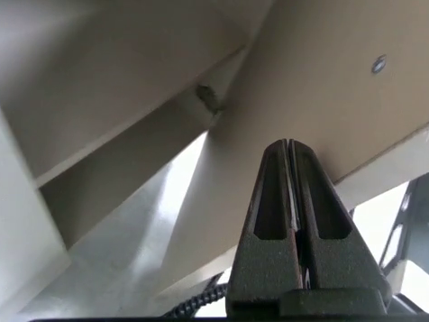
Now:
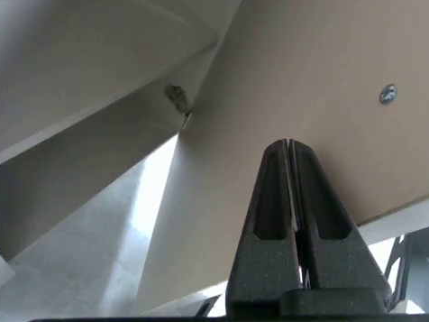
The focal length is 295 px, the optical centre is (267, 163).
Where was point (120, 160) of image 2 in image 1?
[155, 157]
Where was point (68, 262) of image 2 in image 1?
[111, 254]
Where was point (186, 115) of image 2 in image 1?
[214, 112]
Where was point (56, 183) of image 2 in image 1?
[99, 181]
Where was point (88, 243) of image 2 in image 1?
[128, 236]
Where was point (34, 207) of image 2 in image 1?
[82, 204]
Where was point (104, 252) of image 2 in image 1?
[142, 244]
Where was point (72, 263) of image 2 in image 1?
[115, 255]
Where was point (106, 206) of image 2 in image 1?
[142, 201]
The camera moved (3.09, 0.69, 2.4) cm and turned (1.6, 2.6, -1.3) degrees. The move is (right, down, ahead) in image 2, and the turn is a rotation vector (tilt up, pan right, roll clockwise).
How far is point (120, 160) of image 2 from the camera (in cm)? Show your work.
Match in image 1: (155, 157)
Lens distortion: small
Without the rotation = (155, 157) rotated by (-1.6, -2.6, 1.3) degrees = (140, 162)
Disparity in x = 140 - 120 = 20 px
Pixels from centre = 140 - 267 = -127 px
Depth = (focal length · move right - pixels from centre · move ahead) / disparity = (295 · 3.09 - (-127) · 2.4) / 20 = (911.55 - (-304.8)) / 20 = 1216.35 / 20 = 60.8 cm
